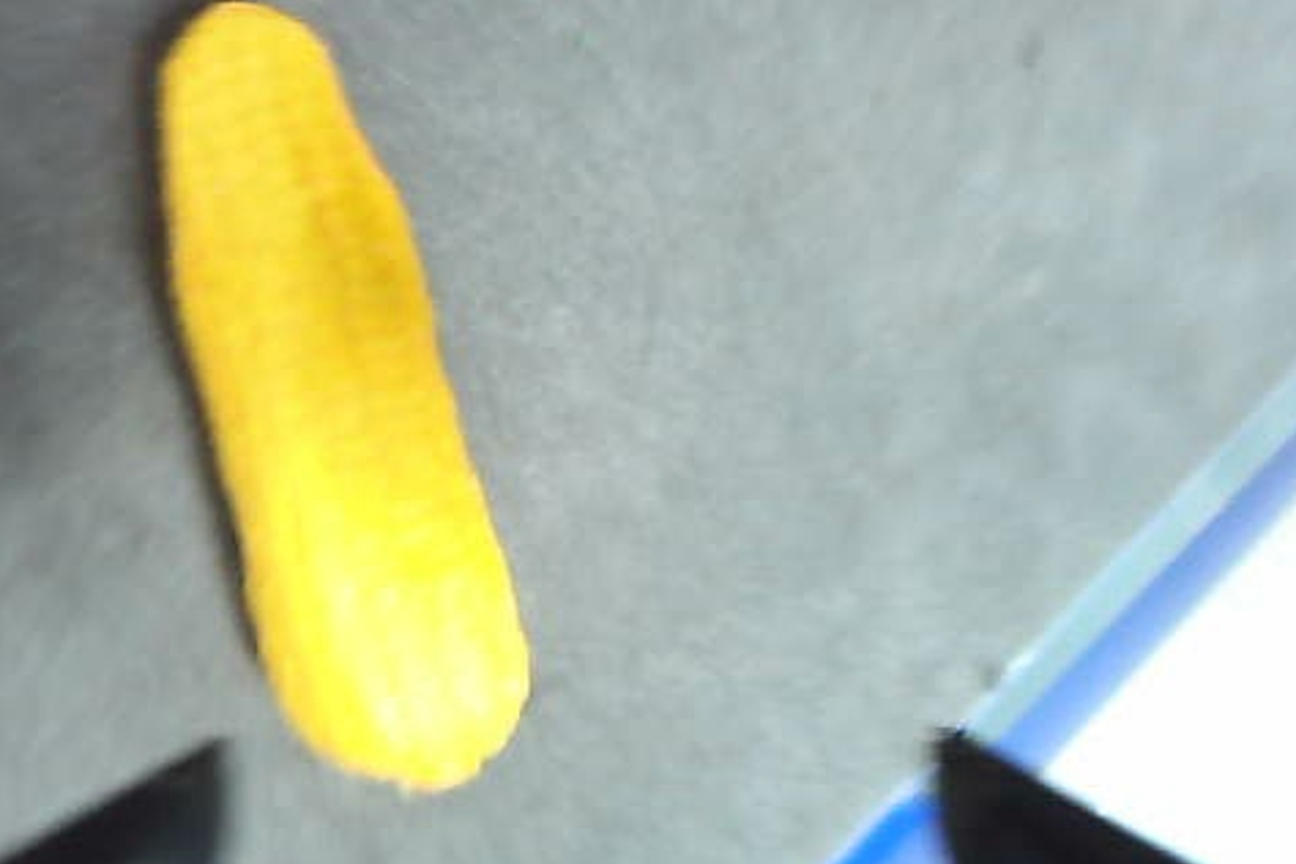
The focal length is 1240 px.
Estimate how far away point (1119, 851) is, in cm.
10.3
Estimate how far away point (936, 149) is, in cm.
30.9
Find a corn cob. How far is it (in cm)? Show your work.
Location: (334, 403)
Edge pixels: (221, 1), (432, 791)
Span in the image = √((432 − 221)² + (791 − 1)²) = 818 px
Actual span ≈ 13.7 cm
Distance from the camera = focal length × actual span ÷ span in the image = 1240 × 13.7 ÷ 818 = 20.8 cm
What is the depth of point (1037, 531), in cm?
32.4
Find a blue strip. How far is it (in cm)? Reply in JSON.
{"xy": [1081, 690], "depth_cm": 33.6}
